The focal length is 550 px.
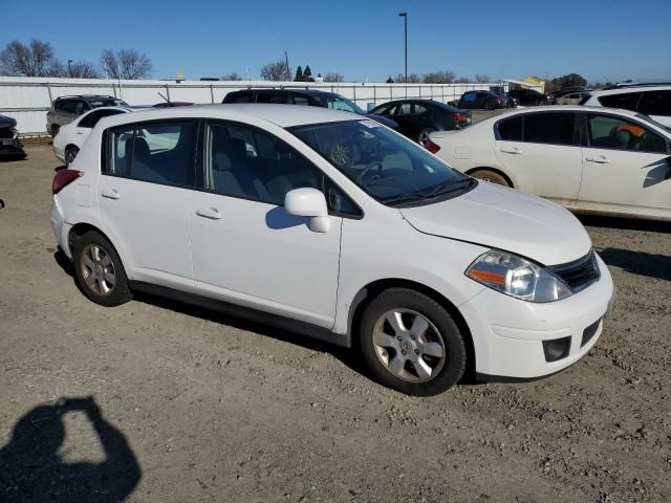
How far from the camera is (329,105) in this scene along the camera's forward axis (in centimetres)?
1290

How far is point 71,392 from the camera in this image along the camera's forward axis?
11.5 ft

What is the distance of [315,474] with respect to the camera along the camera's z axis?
273 cm

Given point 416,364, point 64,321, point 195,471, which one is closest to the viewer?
point 195,471

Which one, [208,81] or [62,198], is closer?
[62,198]

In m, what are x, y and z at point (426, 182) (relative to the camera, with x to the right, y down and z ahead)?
(0.63, -0.48, 3.88)

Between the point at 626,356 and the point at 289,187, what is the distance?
100 inches

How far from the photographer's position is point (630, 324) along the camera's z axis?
14.0 ft

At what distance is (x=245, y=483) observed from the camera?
267cm

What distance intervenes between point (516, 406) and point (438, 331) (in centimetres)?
68

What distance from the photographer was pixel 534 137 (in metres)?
7.08

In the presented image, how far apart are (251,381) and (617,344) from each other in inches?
102

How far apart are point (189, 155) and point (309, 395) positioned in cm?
192

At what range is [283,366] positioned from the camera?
3783mm

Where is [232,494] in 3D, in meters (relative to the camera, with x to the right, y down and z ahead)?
(-0.48, 1.14, 2.61)

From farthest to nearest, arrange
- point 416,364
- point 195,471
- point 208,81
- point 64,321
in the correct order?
point 208,81, point 64,321, point 416,364, point 195,471

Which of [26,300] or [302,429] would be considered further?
[26,300]

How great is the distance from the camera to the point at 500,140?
23.8ft

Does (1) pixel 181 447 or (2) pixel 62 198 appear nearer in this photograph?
(1) pixel 181 447

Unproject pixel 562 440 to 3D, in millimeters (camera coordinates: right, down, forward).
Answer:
(1204, 1004, 2943)

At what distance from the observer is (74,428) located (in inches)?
122

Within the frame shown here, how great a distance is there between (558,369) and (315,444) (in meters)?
1.40

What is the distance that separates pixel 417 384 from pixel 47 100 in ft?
84.6
